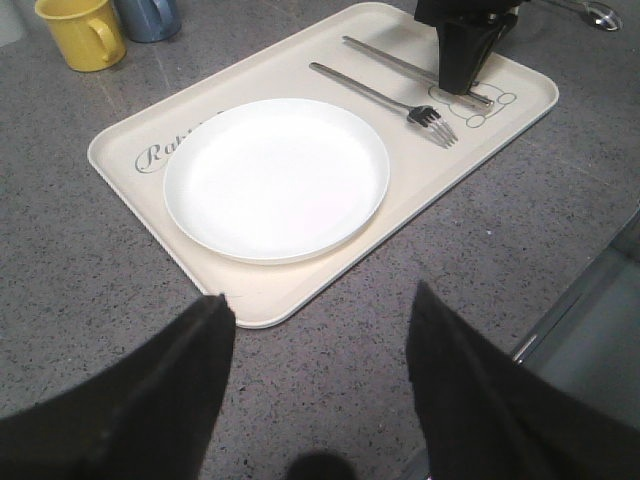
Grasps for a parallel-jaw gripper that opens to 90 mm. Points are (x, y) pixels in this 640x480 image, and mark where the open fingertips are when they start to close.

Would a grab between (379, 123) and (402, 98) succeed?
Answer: No

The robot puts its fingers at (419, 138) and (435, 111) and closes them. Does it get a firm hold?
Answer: Yes

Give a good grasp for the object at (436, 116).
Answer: [[401, 116], [445, 132]]

